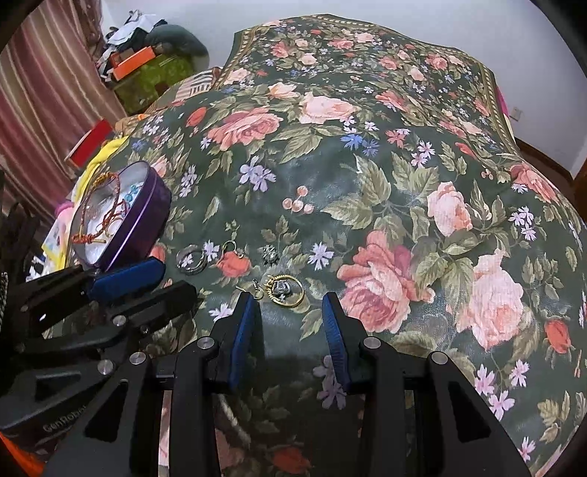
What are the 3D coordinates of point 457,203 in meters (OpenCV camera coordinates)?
(0.106, -0.023, 0.120)

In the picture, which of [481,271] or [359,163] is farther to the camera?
[359,163]

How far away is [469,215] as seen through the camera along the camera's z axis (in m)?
0.117

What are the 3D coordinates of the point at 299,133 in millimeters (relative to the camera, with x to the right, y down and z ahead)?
(5, -79, 159)

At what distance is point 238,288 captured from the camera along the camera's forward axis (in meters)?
0.132

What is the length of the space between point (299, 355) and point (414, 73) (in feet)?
1.866

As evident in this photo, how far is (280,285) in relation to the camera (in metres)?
0.131

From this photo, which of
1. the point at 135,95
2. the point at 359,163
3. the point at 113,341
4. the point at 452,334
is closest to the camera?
the point at 113,341

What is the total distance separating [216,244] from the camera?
150mm

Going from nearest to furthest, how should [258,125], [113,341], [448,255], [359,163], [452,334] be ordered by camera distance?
1. [113,341]
2. [452,334]
3. [448,255]
4. [359,163]
5. [258,125]

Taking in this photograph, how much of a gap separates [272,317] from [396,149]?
0.134 metres

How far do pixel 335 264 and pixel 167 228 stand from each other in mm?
129

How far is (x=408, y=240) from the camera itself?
4.92 inches

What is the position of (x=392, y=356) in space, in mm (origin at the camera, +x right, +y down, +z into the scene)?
(35, 41, 68)

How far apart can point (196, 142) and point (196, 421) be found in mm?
209

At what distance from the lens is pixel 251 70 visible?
0.391 metres

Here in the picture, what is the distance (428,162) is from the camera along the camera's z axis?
13.2 centimetres

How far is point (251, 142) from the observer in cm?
15.8

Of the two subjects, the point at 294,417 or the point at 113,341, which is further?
the point at 294,417

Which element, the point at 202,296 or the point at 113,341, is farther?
the point at 202,296

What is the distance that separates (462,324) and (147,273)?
0.613 ft

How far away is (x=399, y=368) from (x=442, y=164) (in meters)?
0.134

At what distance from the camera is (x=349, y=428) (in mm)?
80
